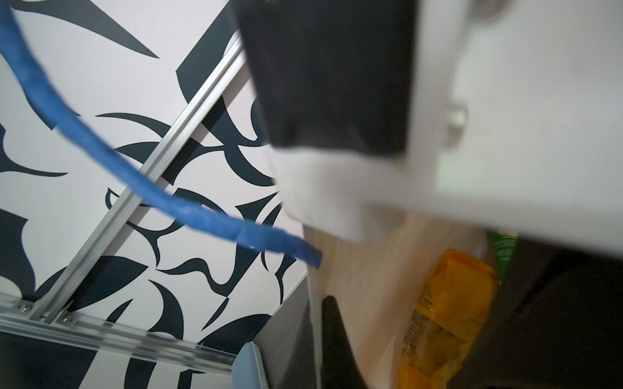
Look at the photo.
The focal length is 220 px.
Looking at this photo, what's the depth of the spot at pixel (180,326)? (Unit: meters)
0.487 m

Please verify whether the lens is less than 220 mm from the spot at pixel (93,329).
nope

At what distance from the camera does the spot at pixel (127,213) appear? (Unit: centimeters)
37.4 cm

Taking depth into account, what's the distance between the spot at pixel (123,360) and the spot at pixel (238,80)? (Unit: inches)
21.6 in

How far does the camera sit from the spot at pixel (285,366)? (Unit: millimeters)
449 mm

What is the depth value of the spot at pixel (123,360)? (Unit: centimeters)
42.0 cm

